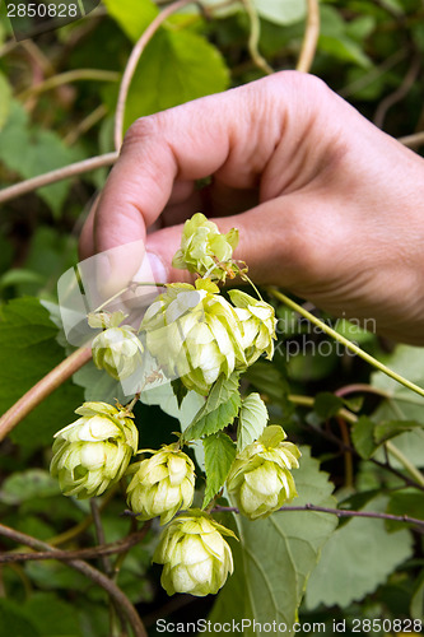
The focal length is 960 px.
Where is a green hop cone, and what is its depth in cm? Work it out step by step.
Location: (194, 334)
Opposite edges: (169, 284), (215, 380)
Size in the image = √((215 - 169)² + (380 - 284)²) = 106 px
True size ≈ 3.9 cm
Distance from the camera = focal length · true size / size in the image = 960 · 3.9 / 106 = 35.3 cm
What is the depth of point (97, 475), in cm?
36.1
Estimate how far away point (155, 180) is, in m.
0.473
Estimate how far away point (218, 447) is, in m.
0.370
